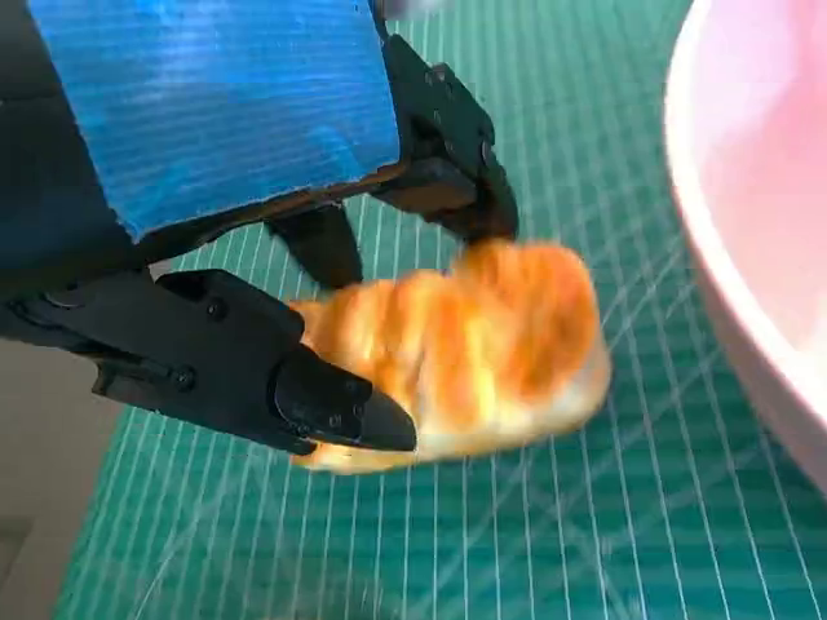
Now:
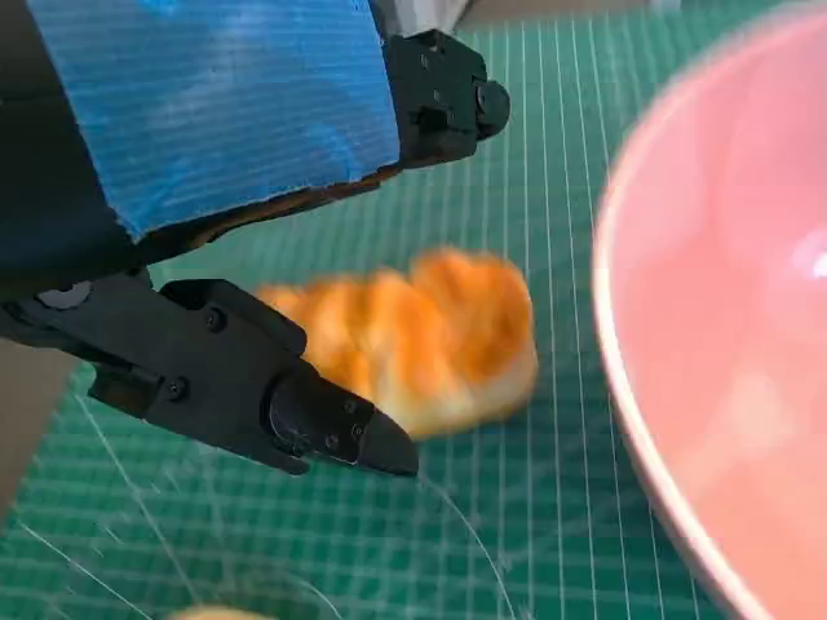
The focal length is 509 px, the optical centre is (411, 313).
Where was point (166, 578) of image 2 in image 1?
[236, 600]
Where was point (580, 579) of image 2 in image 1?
[696, 559]
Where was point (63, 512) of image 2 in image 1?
[131, 541]
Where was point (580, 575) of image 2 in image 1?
[695, 555]
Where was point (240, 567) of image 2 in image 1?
[312, 585]
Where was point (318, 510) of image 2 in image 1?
[386, 513]
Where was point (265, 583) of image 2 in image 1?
[339, 596]
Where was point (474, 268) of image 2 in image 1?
moved
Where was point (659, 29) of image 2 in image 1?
out of view
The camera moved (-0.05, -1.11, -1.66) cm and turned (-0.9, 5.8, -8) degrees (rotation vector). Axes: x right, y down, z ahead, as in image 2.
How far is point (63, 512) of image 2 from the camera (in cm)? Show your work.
Same point in image 1: (131, 541)
Lens distortion: small
Corrected for the turn = (131, 541) rotated by (0.9, -5.8, 8) degrees = (31, 499)
Disparity in x = 31 − 63 = -32 px
Pixels from centre = 31 − 411 = -380 px
Depth = (focal length × move right − pixels from centre × move ahead) ÷ disparity = (509 × (-0.05) − (-380) × (-1.66)) ÷ (-32) = (-25.45 − 630.8) ÷ (-32) = -656.25 ÷ (-32) = 20.5 cm
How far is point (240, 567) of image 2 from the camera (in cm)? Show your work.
Same point in image 1: (312, 585)
Lens distortion: small
Corrected for the turn = (312, 585) rotated by (0.9, -5.8, 8) degrees = (221, 562)
Disparity in x = 221 − 240 = -19 px
Pixels from centre = 221 − 411 = -190 px
Depth = (focal length × move right − pixels from centre × move ahead) ÷ disparity = (509 × (-0.05) − (-190) × (-1.66)) ÷ (-19) = (-25.45 − 315.4) ÷ (-19) = -340.85 ÷ (-19) = 17.9 cm
